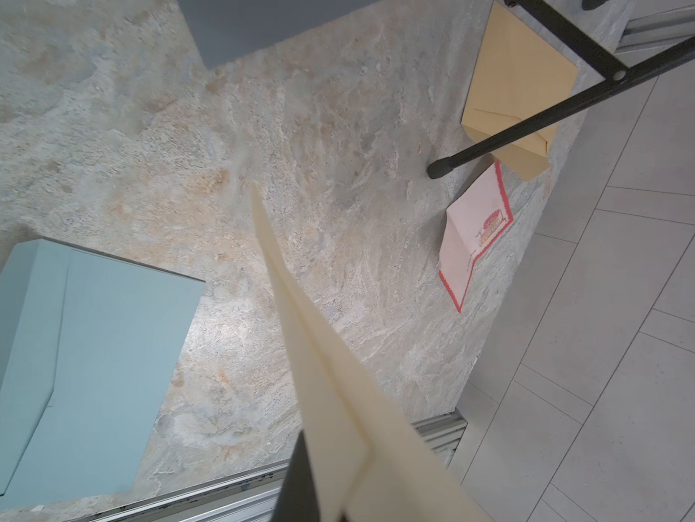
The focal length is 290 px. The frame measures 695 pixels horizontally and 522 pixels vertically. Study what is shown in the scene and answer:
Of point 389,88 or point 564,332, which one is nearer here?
point 389,88

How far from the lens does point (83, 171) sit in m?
0.177

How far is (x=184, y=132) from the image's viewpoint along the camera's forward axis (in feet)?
0.669

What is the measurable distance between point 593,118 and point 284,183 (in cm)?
60.2

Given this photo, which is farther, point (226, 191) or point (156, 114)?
point (226, 191)

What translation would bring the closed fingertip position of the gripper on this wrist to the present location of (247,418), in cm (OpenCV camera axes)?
(-10.8, 11.6, 22.8)

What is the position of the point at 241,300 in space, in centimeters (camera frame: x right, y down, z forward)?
(-10.3, 3.6, 27.0)

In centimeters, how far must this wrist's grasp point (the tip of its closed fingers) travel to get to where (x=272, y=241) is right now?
18.0

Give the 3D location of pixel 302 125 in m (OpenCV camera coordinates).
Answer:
(-0.040, -0.108, 0.253)

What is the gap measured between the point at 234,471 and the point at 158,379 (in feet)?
0.559

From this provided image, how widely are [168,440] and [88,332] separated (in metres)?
0.138

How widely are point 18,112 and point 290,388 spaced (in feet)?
1.038

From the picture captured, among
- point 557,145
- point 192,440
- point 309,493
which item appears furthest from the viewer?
point 557,145

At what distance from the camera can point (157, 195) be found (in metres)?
0.205

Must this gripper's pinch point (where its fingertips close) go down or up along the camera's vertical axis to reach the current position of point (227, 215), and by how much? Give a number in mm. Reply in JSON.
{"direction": "up", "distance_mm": 90}

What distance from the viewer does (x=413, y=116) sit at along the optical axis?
31.8 centimetres

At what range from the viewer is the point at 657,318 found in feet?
1.585

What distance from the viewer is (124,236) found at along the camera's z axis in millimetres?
201

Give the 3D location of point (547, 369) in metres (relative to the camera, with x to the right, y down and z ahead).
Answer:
(0.375, 0.194, 0.576)

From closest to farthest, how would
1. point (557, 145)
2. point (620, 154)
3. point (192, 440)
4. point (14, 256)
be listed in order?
point (14, 256), point (192, 440), point (557, 145), point (620, 154)

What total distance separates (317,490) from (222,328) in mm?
233

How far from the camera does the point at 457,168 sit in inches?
15.18

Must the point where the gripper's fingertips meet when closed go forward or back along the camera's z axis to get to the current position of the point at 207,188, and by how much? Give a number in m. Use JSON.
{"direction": "forward", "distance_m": 0.131}

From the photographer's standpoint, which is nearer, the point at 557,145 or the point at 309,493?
the point at 309,493

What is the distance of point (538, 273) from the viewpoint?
604 mm

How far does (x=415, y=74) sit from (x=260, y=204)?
0.645 ft

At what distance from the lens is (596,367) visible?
528 millimetres
